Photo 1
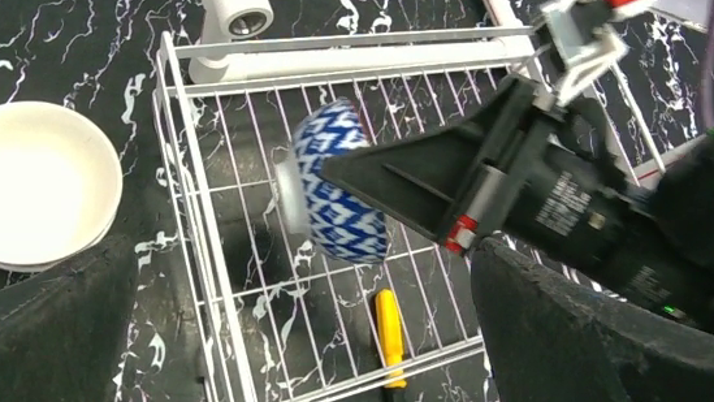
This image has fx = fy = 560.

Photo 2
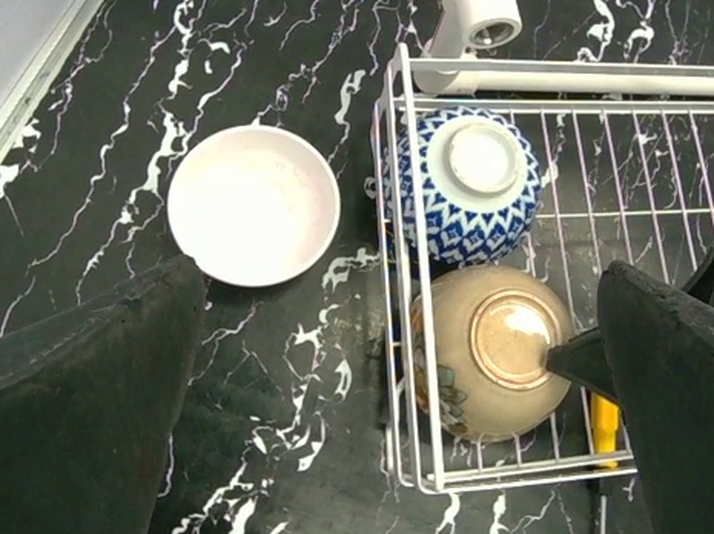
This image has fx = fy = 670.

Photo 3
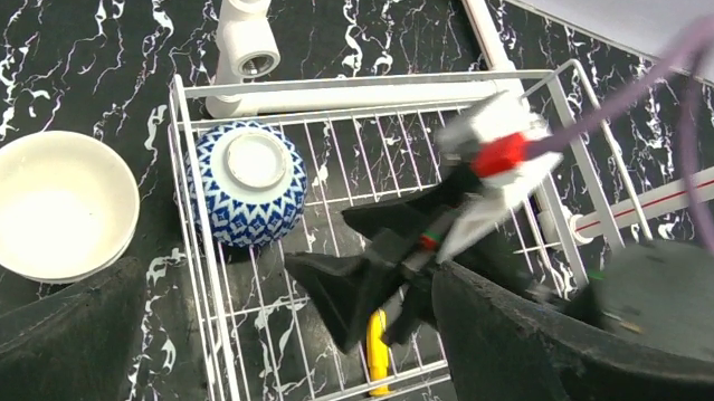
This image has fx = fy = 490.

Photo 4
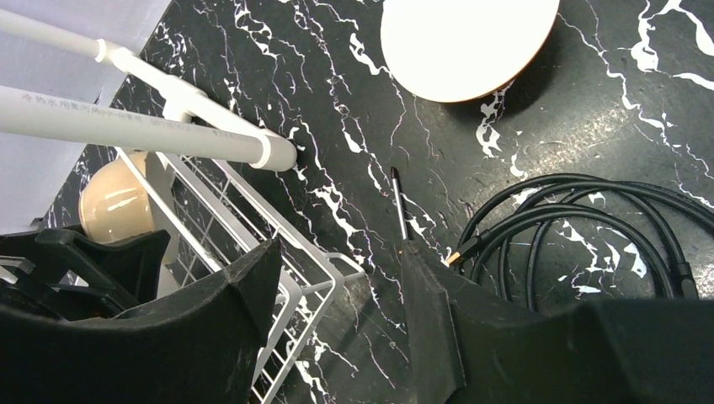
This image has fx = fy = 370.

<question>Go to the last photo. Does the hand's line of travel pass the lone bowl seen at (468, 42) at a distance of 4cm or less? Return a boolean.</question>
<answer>False</answer>
